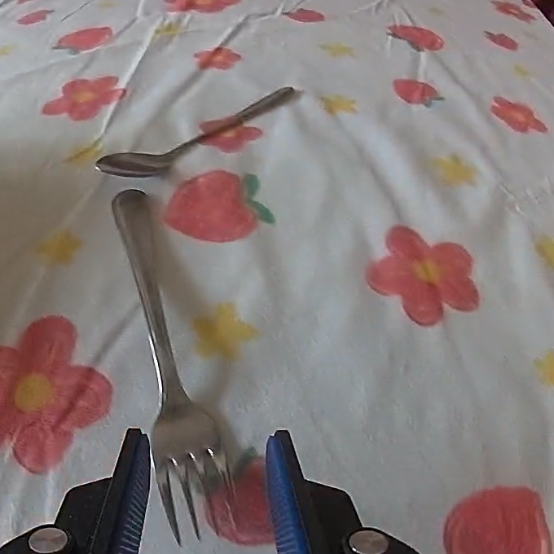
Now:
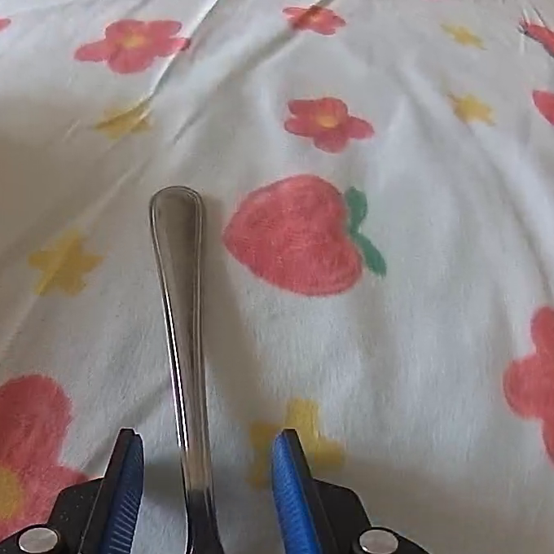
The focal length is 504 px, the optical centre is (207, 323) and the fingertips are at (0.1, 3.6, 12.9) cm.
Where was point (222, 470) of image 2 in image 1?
[179, 350]
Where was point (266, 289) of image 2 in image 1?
[194, 242]
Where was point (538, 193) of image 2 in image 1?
[392, 154]
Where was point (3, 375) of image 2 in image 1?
[28, 319]
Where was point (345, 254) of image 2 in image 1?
[244, 214]
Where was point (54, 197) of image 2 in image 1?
[45, 209]
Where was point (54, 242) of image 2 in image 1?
[50, 236]
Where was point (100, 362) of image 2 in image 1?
[92, 300]
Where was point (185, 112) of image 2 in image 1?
[128, 142]
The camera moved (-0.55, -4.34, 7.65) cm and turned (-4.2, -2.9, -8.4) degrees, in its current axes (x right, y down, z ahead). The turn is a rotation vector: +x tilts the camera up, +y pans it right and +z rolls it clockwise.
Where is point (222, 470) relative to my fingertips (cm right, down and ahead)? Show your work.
In image 1: (179, 350)
Lens distortion: small
Corrected for the turn = (179, 350) rotated by (4.2, 2.9, 8.4) degrees = (204, 311)
Disparity in y = 311 - 470 = -159 px
Pixels from centre = 311 - 323 = -12 px
Depth = (focal length * move down - pixels from centre * move ahead) / disparity = (504 * (-4.34) - (-12) * 7.65) / (-159) = (-2187.36 - (-91.8)) / (-159) = -2095.56 / (-159) = 13.2 cm
Right of the camera ~ 0.4 cm
Down from the camera ~ 4.0 cm
Offset = (right, down, depth) - fingertips = (0.4, 4.0, 13.2) - (0.1, 3.6, 12.9) = (0.3, 0.4, 0.3) cm
Is that point where the fingertips would close? yes
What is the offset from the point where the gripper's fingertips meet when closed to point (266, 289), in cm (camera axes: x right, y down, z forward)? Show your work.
In image 1: (194, 242)
Lens distortion: small
Corrected for the turn = (194, 242) rotated by (4.2, 2.9, 8.4) degrees = (234, 204)
Disparity in y = 204 - 289 = -85 px
Pixels from centre = 204 - 323 = -119 px
Depth = (focal length * move down - pixels from centre * move ahead) / disparity = (504 * (-4.34) - (-119) * 7.65) / (-85) = (-2187.36 - (-910.35)) / (-85) = -1277.01 / (-85) = 15.0 cm
Right of the camera = (x - centre x) * depth / focal length = (266 - 207) * 15.0 / 504 = 1.8 cm
Down from the camera = (y - centre y) * depth / focal length = (289 - 323) * 15.0 / 504 = -1.0 cm
Offset = (right, down, depth) - fingertips = (1.8, -1.0, 15.0) - (0.1, 3.6, 12.9) = (1.7, -4.6, 2.1) cm
Is that point where the fingertips would close? no
